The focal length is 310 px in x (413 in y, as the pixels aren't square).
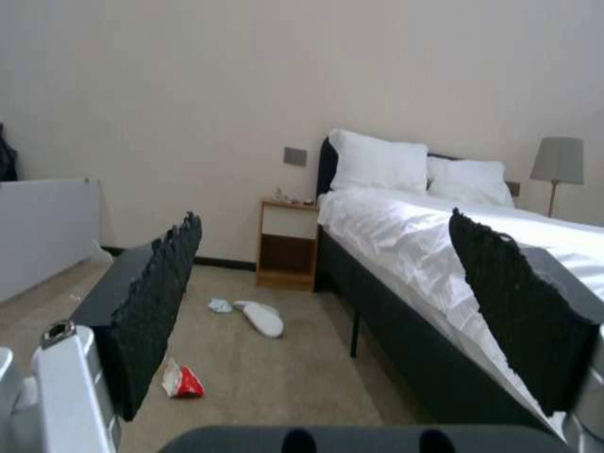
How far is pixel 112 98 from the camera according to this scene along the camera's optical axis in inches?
79.76

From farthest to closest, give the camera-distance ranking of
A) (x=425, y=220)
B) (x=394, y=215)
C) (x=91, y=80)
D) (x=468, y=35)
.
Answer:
(x=468, y=35) → (x=91, y=80) → (x=394, y=215) → (x=425, y=220)

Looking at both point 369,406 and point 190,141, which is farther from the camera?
point 190,141

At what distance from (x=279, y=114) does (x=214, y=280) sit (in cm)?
99.8

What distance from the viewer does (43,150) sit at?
1996 millimetres

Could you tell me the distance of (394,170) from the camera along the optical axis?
6.979ft

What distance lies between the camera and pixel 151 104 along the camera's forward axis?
6.793ft

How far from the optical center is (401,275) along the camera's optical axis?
92.4 centimetres

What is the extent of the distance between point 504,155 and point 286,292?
6.632 feet

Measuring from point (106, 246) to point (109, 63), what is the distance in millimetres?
926

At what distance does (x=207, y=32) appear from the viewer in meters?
2.06

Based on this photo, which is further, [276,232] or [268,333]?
[276,232]

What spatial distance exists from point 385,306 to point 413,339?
0.19m

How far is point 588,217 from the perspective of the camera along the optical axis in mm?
2747

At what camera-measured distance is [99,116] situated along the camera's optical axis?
2.03 meters

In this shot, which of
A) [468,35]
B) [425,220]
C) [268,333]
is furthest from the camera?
[468,35]

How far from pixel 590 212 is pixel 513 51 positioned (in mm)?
1384

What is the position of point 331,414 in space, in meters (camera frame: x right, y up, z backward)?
(0.100, -0.488, -1.049)

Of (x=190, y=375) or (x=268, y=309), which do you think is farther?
(x=268, y=309)

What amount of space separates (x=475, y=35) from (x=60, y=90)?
2.95m

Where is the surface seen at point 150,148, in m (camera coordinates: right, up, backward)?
(-1.055, 0.403, -2.102)

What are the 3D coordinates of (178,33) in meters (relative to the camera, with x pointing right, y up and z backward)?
(-0.833, 0.974, -2.038)

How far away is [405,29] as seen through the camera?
7.344 ft
